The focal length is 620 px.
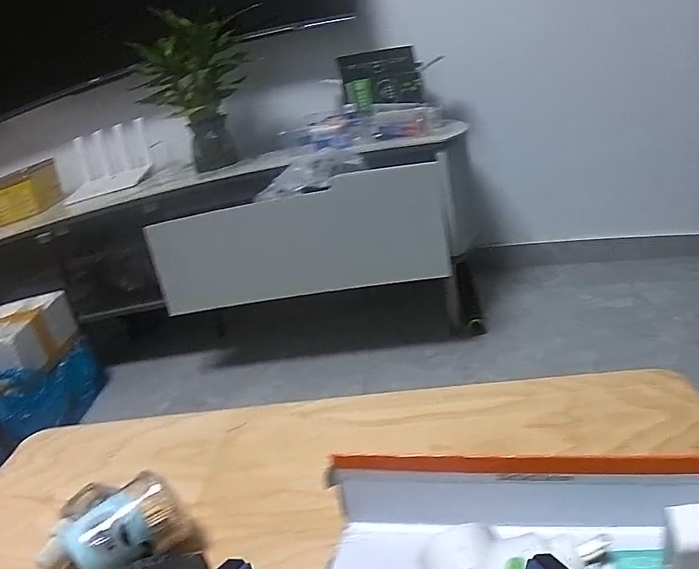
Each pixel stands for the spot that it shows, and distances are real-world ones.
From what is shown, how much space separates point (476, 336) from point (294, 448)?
1000 millimetres

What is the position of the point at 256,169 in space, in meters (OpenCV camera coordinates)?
(-0.197, -0.250, 1.313)

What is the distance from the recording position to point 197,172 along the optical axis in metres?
1.44

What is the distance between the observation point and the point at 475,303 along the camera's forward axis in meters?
1.48

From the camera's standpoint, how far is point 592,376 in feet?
1.46

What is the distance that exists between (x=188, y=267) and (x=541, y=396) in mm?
971

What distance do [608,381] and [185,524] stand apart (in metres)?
0.32

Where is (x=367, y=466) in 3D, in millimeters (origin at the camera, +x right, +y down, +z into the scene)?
(9, 97, 324)

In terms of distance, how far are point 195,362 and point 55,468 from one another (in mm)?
1062

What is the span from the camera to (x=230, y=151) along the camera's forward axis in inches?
56.87

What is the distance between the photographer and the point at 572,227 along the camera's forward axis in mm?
1654

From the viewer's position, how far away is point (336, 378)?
4.295 feet

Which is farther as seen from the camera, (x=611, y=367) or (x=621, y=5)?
(x=621, y=5)

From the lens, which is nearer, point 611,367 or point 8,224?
point 611,367

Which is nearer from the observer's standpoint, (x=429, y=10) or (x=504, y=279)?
(x=429, y=10)

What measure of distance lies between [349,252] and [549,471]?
0.96 m

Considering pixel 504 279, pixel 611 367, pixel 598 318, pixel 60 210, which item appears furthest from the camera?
pixel 504 279

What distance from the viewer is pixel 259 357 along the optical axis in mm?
1467

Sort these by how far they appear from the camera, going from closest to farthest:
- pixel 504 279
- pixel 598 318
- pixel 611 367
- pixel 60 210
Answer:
pixel 611 367 < pixel 598 318 < pixel 60 210 < pixel 504 279

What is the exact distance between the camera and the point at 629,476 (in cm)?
27.5

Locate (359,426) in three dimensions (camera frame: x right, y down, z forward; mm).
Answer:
(7, 102, 441)

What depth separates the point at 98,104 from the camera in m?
1.61

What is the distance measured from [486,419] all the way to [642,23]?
1.42m
